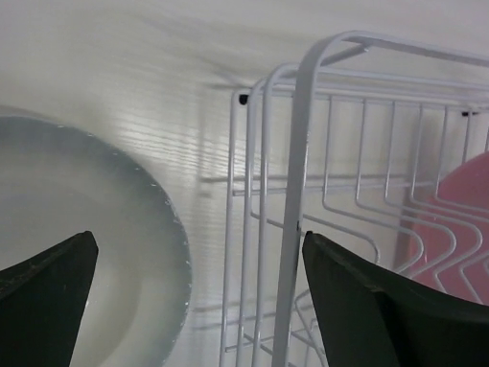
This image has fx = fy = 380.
Depth of the translucent plate at pixel (20, 194) from the viewer? A rough figure will do.
=> about 202 mm
How far do the fingertips need to slide left or right to match up with the translucent plate at pixel (20, 194)? A rough figure will do.
=> 98 mm to the left
